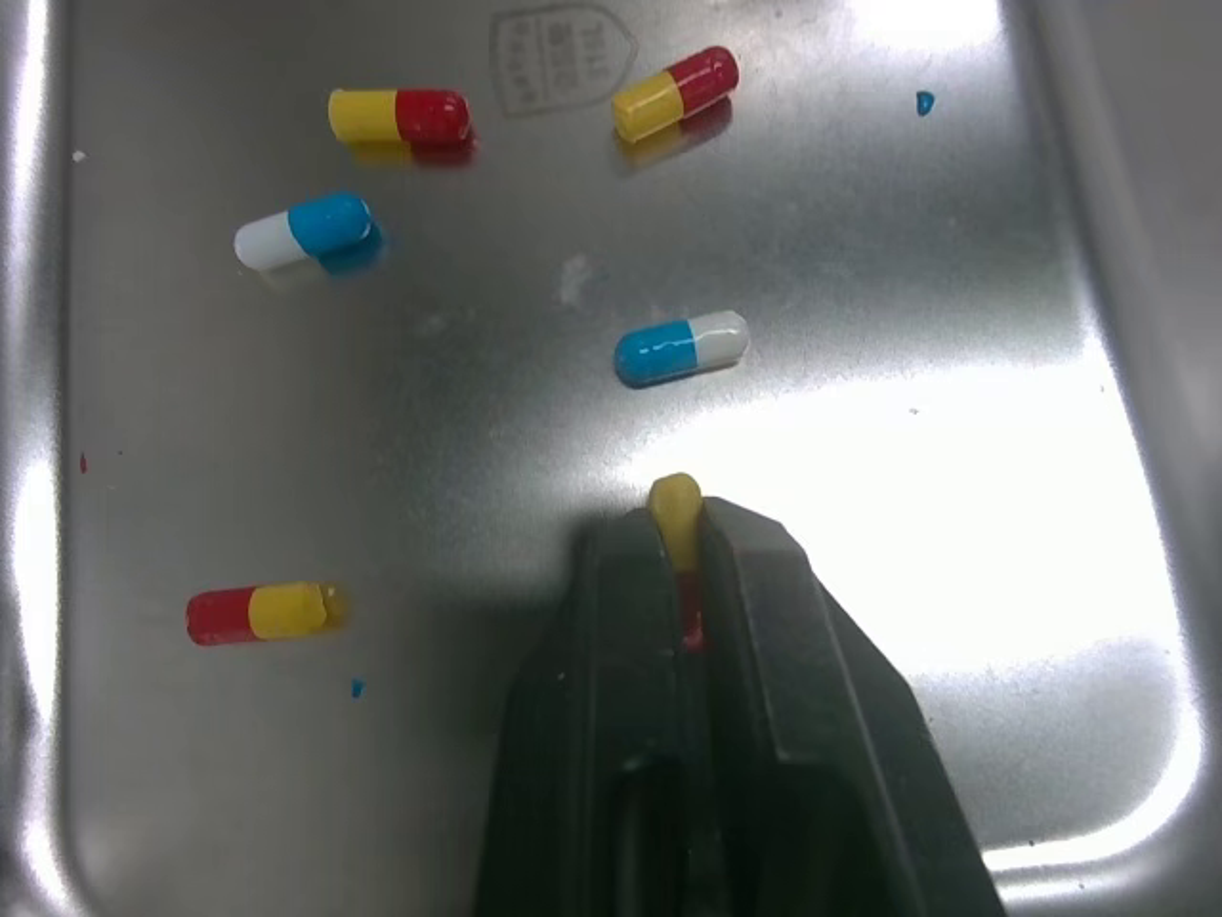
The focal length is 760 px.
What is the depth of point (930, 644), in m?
0.098
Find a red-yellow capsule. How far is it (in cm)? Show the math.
Location: (701, 77)
Opposite edges: (615, 123), (735, 63)
Apparent size = √((735 − 615)² + (123 − 63)²) = 134 px
True size ≈ 2.0 cm
Depth = focal length × true size ÷ apparent size = 760 × 2.0 ÷ 134 = 11.3 cm
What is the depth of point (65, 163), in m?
0.121
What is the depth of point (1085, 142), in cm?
10.4
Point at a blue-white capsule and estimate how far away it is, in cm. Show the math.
Location: (711, 342)
Opposite edges: (614, 363), (747, 334)
Apparent size = √((747 − 614)² + (363 − 334)²) = 136 px
True size ≈ 1.9 cm
Depth = focal length × true size ÷ apparent size = 760 × 1.9 ÷ 136 = 10.6 cm
